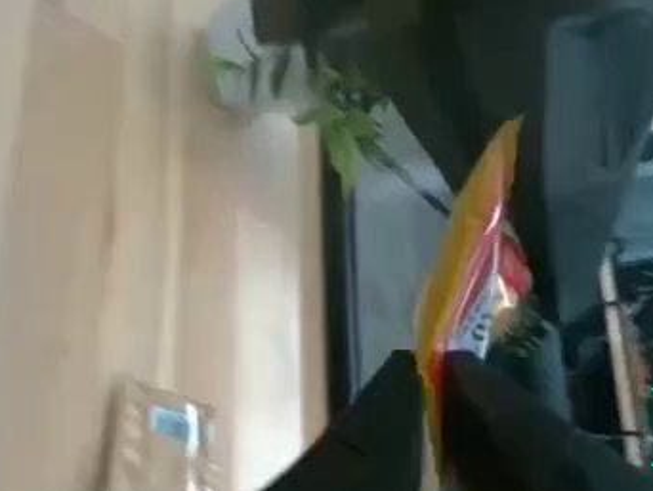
How far the fingers are from the yellow sachet at (476, 253)? Looks like 2.6 cm.
